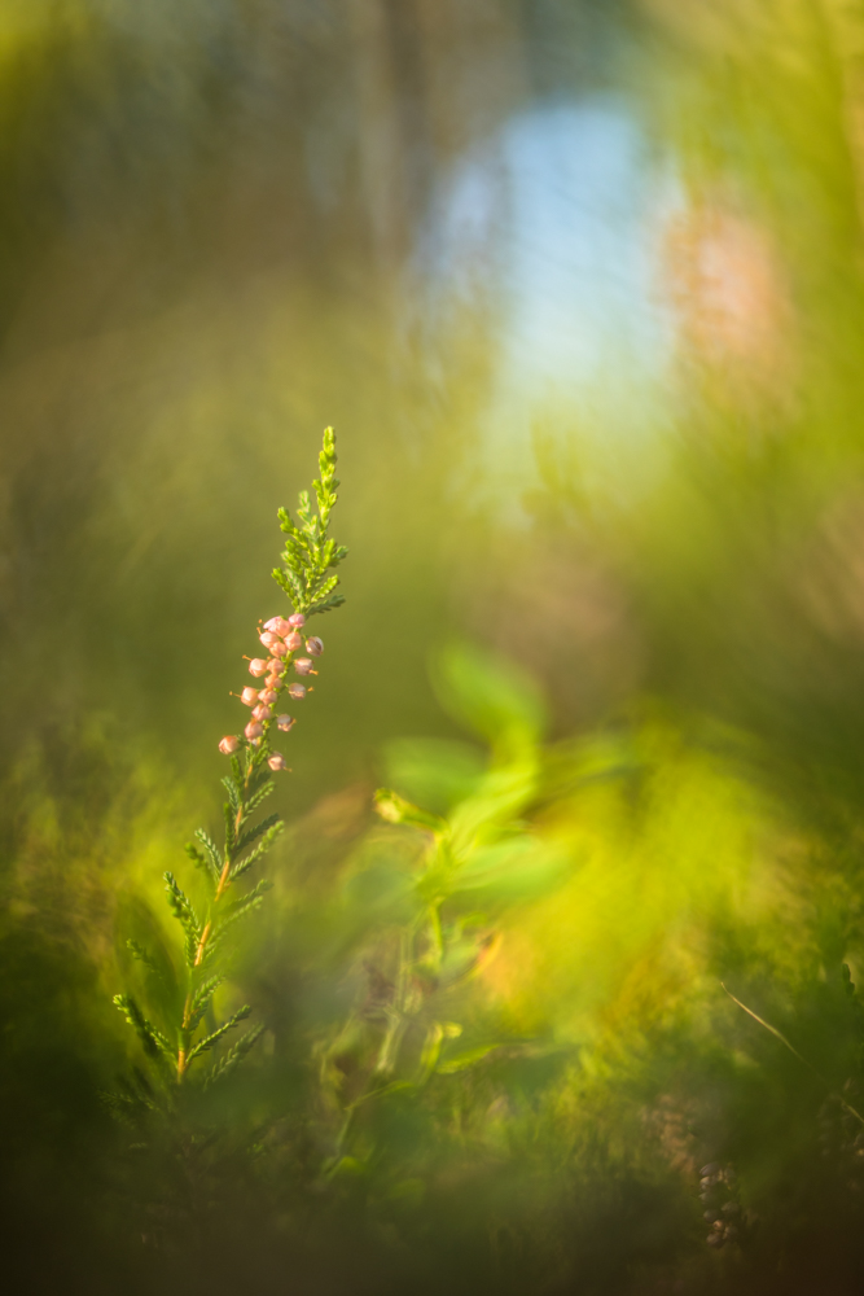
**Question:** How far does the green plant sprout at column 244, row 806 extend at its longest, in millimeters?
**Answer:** 126mm end to end.

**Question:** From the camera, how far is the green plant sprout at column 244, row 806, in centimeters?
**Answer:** Approximately 14.9cm.

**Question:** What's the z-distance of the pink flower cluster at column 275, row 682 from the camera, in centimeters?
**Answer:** Close to 15.4cm.

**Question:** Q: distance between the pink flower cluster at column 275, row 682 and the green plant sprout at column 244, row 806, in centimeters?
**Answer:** About 2.4cm, straight-line.

